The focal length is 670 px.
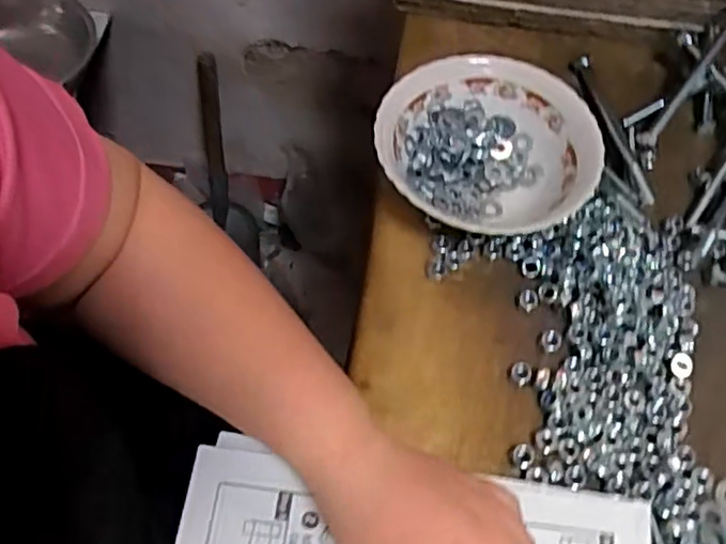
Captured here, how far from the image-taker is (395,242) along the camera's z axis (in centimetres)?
45.4

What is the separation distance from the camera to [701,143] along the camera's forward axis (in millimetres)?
520

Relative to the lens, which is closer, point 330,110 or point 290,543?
point 290,543

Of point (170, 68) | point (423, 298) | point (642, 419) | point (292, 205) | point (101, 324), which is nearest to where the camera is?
point (101, 324)

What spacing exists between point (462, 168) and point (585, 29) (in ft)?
0.66

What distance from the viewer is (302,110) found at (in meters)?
1.03

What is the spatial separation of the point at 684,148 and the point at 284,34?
58.1 centimetres

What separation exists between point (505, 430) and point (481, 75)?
252 mm

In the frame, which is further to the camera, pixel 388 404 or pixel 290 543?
pixel 388 404

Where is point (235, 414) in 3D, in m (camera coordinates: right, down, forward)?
(-0.065, 0.072, 0.343)

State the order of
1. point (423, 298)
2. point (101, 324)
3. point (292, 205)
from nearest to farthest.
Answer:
point (101, 324) → point (423, 298) → point (292, 205)

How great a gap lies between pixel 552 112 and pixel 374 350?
215mm

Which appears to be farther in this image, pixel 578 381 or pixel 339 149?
pixel 339 149

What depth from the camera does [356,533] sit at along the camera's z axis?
31.2 cm

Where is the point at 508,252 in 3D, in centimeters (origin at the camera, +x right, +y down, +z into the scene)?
(9.8, -1.3, 45.6)

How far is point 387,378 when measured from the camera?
0.41 metres

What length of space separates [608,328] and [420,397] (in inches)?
4.95

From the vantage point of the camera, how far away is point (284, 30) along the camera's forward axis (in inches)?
35.97

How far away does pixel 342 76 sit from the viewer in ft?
3.18

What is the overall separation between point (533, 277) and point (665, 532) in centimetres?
16.8

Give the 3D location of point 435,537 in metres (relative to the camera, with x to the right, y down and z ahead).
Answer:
(0.032, 0.118, 0.299)

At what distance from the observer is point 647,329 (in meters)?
0.42

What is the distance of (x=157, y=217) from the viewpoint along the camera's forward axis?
339 mm
